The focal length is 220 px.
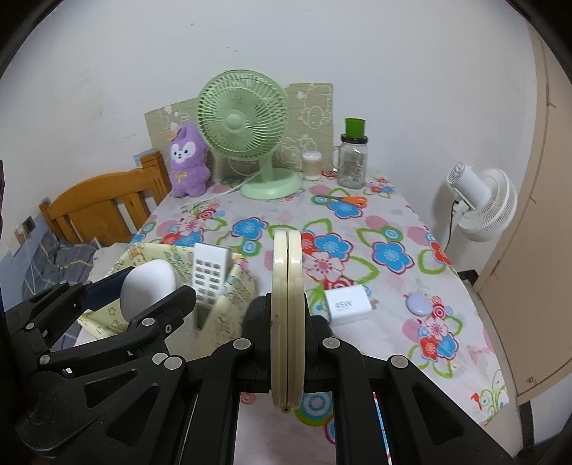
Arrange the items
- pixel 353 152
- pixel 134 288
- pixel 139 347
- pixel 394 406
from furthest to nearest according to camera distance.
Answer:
pixel 353 152 > pixel 134 288 > pixel 139 347 > pixel 394 406

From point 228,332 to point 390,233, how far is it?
35.3cm

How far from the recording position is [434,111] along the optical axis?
498 millimetres

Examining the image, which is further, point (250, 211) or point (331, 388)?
point (250, 211)

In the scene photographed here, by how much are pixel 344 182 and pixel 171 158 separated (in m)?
0.503

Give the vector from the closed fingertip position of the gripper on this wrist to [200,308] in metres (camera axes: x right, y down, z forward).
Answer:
(-0.102, 0.040, 0.115)

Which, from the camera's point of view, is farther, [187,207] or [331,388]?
[187,207]

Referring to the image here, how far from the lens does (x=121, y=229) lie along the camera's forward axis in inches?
30.14

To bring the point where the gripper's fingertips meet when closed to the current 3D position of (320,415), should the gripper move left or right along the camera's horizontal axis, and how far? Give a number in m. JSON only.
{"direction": "right", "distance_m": 0.038}

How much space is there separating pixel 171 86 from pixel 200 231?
47.5 cm

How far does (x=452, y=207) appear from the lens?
57.2 centimetres

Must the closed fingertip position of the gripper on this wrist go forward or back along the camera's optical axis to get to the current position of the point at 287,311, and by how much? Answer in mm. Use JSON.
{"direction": "back", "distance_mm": 52}

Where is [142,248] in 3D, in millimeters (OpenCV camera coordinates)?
(-215, 5, 285)

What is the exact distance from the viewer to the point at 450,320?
24.4 cm

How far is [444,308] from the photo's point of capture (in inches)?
10.32

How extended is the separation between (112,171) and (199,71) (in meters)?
0.502

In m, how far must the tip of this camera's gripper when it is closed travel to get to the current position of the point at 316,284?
0.206

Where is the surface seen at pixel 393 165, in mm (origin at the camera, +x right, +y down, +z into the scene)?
(369, -268, 647)

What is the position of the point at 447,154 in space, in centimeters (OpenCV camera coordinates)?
(59.7, -33.2, 59.3)

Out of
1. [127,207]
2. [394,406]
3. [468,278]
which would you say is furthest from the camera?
[468,278]

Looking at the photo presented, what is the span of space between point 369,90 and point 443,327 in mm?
624

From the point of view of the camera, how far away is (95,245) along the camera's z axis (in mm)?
755

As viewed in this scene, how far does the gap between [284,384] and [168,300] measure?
0.265 feet

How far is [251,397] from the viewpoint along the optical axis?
0.207 m

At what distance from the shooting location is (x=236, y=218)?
19.29 inches

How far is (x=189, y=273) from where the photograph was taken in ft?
0.946
